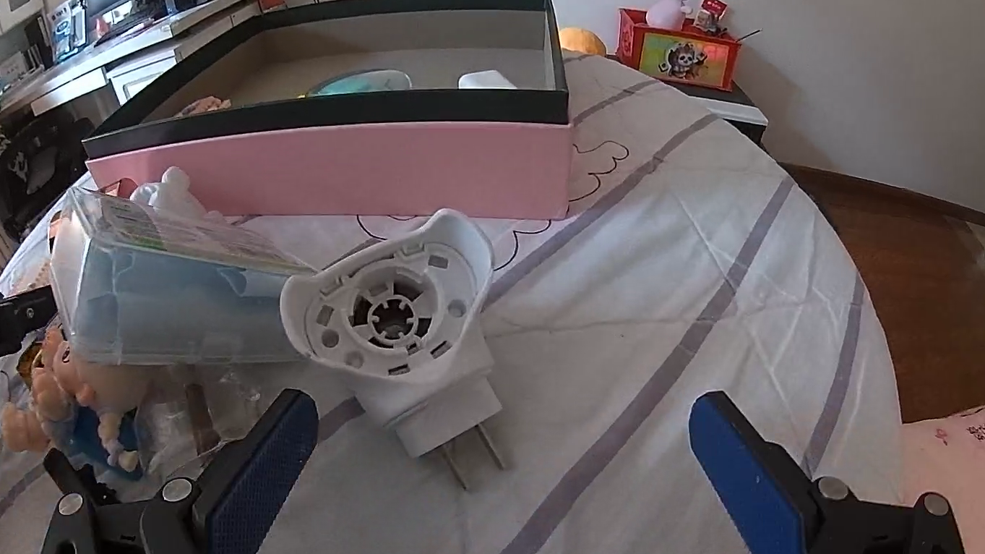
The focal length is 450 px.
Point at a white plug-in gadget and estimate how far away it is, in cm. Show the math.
Pixel: (390, 317)
Endpoints: (369, 247), (454, 437)
Size in the image = sqrt((454 - 369)^2 + (437 - 247)^2) = 208 px
True size: about 5.5 cm
Depth = focal length * true size / size in the image = 450 * 5.5 / 208 = 11.9 cm
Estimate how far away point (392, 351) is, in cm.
10.8
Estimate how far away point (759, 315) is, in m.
0.15
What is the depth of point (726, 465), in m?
0.08
